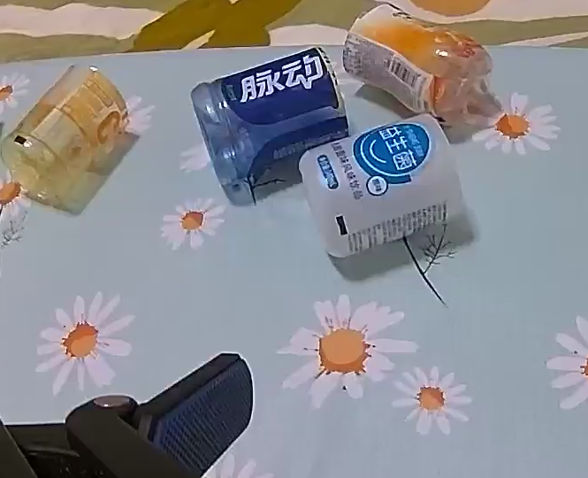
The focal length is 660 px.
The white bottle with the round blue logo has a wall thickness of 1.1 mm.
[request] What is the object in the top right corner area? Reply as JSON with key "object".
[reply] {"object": "crumpled clear plastic bottle with an orange label"}
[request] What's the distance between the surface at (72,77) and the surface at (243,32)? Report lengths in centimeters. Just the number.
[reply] 41.6
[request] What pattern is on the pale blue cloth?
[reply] It has a pattern of pinkish-white daisies with orange centers.
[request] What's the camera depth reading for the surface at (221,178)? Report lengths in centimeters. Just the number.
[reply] 40.2
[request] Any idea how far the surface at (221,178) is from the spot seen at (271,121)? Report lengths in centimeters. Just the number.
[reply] 4.9
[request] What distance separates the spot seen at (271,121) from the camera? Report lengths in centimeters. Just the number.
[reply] 38.1
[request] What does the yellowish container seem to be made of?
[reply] It seems to be made of clear, yellow-tinted plastic.
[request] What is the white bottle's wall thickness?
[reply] The white bottle's wall thickness is 1.1 mm.
